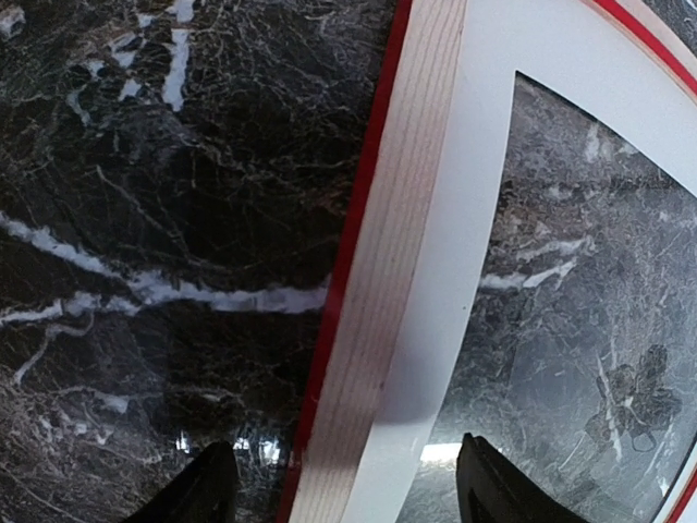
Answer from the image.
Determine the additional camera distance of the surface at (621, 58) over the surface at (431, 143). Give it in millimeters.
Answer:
~23 mm
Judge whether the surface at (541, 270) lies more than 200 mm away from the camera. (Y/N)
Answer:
N
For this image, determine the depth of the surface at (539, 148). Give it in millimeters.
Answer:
~113 mm
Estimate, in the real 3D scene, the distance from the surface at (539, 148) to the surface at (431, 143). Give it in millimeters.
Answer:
~51 mm
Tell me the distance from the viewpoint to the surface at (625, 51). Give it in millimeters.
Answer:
~115 mm
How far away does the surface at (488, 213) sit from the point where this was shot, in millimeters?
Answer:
~111 mm
